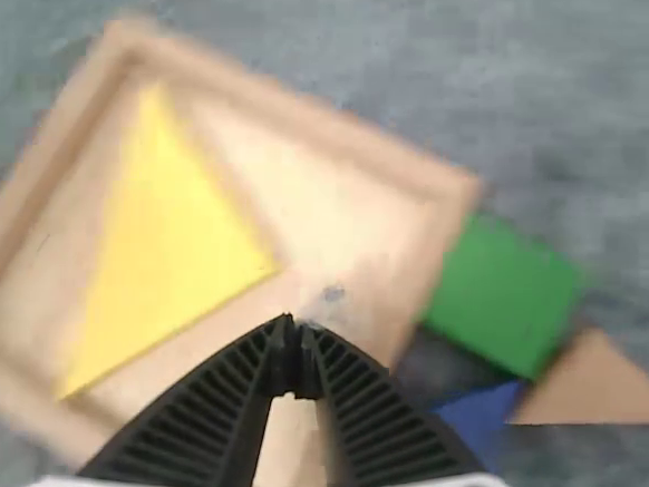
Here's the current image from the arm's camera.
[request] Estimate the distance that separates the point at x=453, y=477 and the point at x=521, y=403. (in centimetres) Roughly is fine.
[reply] Best guess: 7 centimeters.
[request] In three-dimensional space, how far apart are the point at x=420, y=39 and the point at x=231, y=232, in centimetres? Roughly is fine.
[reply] Around 9 centimeters.
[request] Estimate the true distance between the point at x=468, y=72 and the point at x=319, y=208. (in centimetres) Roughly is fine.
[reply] I get 6 centimeters.
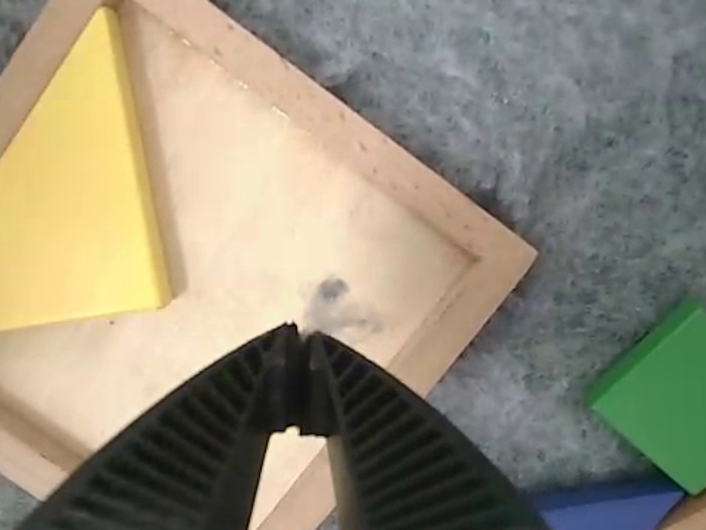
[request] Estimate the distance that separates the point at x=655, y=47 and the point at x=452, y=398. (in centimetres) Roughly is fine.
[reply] Best guess: 10 centimeters.
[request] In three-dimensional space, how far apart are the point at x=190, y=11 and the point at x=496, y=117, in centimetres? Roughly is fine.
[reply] Around 8 centimeters.
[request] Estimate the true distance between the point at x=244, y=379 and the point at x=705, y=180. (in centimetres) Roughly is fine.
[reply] I get 12 centimeters.
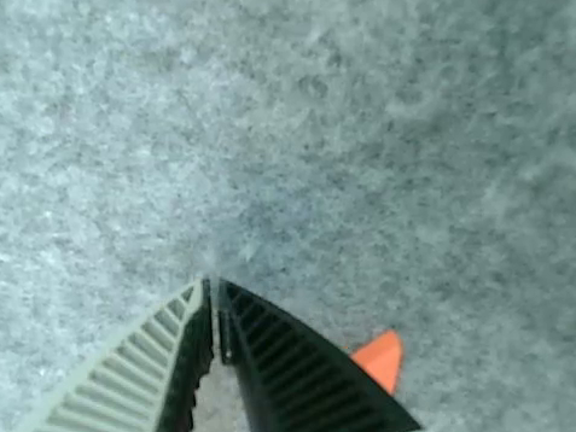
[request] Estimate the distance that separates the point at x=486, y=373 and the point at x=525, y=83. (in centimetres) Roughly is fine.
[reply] Best guess: 7 centimeters.
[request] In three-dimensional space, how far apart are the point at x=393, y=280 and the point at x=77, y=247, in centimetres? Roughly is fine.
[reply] Around 7 centimeters.
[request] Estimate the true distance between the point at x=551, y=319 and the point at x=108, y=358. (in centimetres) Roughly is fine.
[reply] I get 10 centimeters.
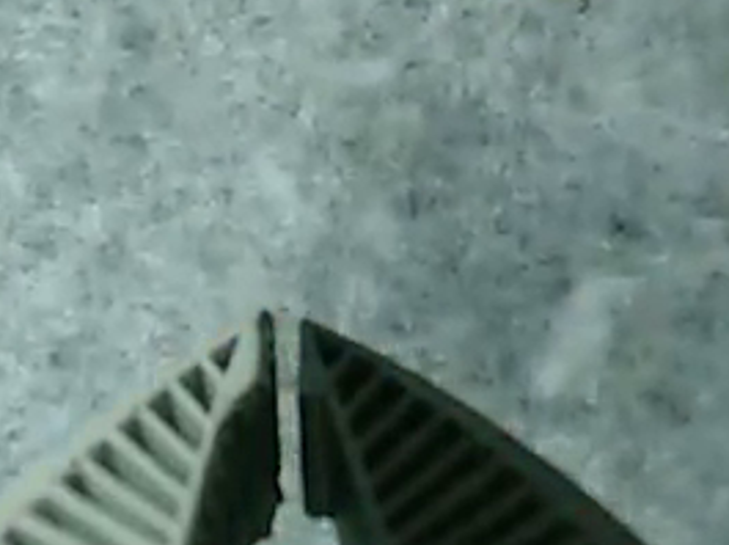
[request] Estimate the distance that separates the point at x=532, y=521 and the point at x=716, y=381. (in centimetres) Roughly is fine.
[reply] Best guess: 6 centimeters.
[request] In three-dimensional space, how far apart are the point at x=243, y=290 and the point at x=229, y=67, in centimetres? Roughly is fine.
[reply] Around 3 centimeters.
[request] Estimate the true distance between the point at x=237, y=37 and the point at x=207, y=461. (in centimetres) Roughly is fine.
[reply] I get 6 centimeters.
